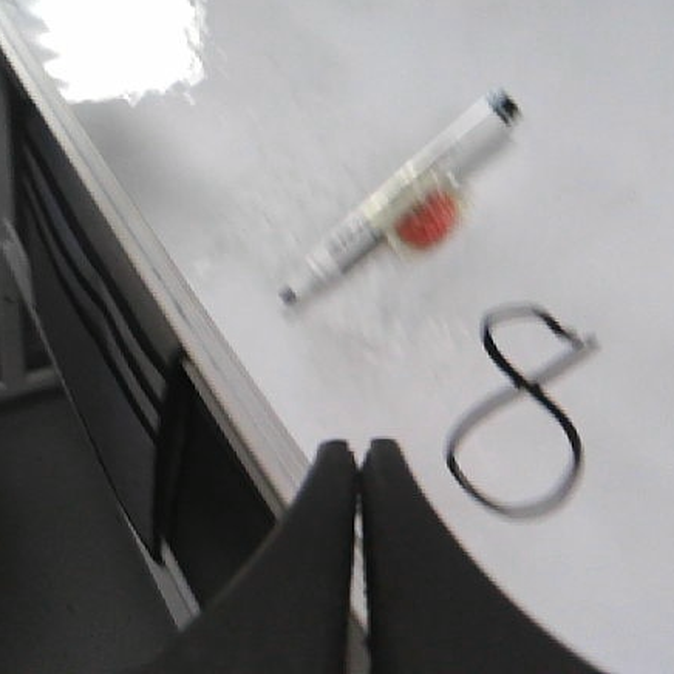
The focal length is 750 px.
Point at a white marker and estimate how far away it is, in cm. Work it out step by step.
Pixel: (484, 124)
Endpoints: (284, 298), (513, 100)
Span in pixels = √((513 - 284)² + (298 - 100)²) = 303 px
Real span ≈ 14.2 cm
Depth = focal length · real span / span in pixels = 750 · 14.2 / 303 = 35.1 cm
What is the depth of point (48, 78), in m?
0.539
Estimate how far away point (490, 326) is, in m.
0.310
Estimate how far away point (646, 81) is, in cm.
31.1
